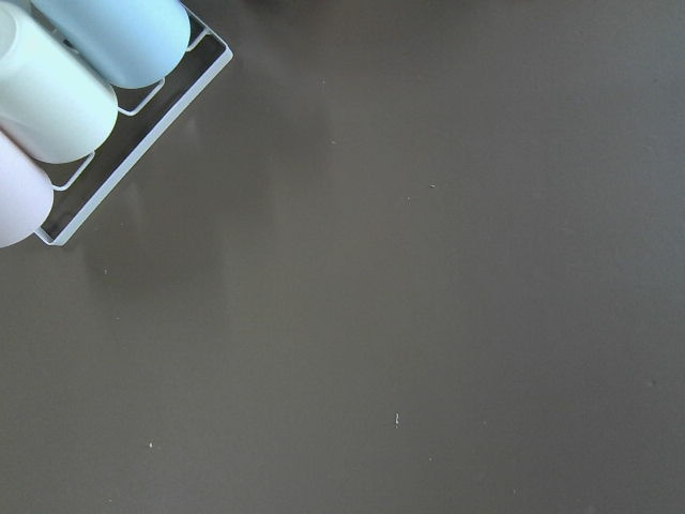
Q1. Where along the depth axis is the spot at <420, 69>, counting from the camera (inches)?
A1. It's 16.5 in away.

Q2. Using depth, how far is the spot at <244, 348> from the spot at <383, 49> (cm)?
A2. I'd say 27.8 cm.

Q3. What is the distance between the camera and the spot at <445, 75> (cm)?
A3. It's 41.6 cm away.

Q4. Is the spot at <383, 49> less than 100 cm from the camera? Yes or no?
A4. yes

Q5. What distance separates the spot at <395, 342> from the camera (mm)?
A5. Maybe 409 mm.

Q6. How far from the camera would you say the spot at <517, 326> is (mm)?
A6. 403 mm, roughly.

